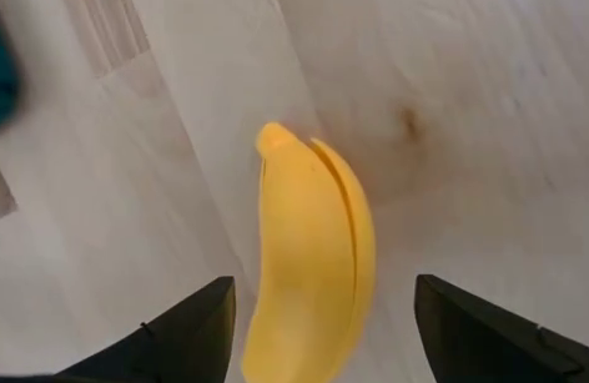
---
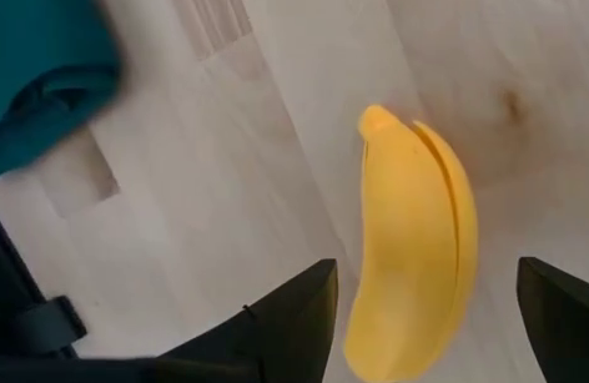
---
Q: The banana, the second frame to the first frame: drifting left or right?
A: left
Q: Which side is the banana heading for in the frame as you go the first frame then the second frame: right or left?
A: right
